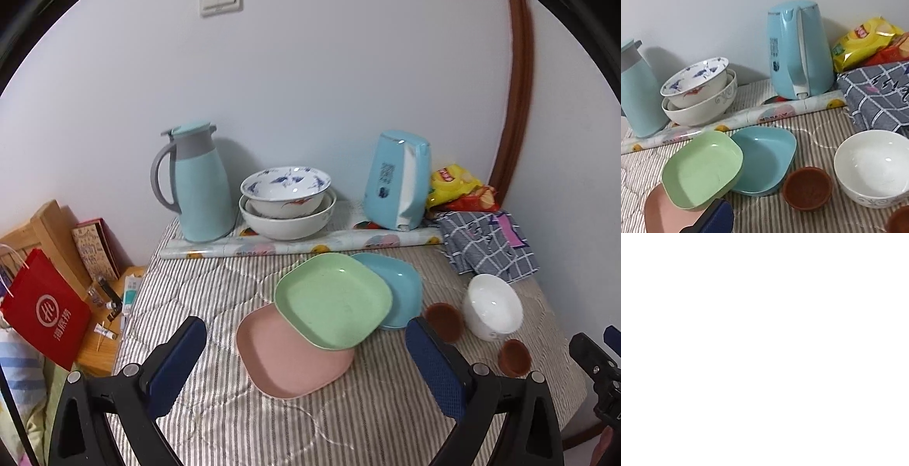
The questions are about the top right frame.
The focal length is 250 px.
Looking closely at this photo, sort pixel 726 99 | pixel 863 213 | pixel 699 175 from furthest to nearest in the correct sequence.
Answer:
pixel 726 99 > pixel 699 175 > pixel 863 213

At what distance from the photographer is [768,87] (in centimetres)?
63.4

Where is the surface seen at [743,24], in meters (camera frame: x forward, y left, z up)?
(0.599, 0.065, 0.232)

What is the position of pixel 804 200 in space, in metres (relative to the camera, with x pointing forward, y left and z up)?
(0.344, -0.054, -0.124)

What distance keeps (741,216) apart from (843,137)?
227 mm

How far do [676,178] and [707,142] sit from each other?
0.087m

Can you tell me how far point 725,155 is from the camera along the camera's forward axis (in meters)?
0.415

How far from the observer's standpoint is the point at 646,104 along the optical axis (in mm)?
581

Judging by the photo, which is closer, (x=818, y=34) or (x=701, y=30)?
(x=818, y=34)

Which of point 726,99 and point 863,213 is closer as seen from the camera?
point 863,213

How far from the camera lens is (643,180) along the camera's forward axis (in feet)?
1.614

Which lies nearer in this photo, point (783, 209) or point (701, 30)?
point (783, 209)

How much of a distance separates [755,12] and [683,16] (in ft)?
0.630

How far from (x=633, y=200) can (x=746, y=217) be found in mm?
279

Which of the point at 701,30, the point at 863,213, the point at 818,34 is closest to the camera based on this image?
the point at 863,213

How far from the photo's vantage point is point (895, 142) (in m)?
0.324

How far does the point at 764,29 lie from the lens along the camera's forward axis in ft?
1.994

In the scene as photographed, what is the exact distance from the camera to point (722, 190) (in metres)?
0.341

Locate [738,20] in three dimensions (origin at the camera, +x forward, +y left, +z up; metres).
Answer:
(0.594, 0.079, 0.240)

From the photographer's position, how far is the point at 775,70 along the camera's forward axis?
20.81 inches

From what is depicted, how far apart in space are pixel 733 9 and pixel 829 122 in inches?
14.52

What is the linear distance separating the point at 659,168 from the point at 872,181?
17.18 inches

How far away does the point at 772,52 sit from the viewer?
51.4 cm
